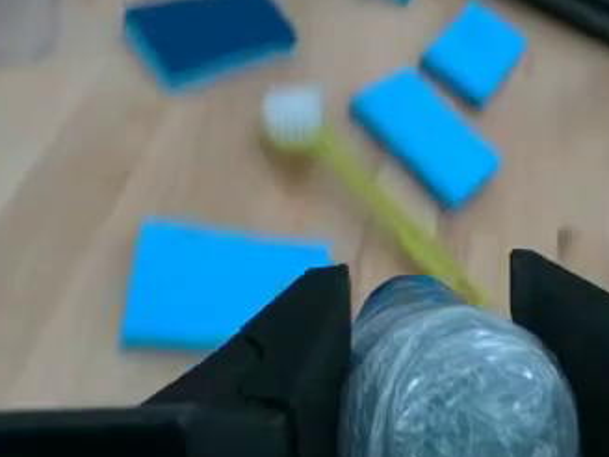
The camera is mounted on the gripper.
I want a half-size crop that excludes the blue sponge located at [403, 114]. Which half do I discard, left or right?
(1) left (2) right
2
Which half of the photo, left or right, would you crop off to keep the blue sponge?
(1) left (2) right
1
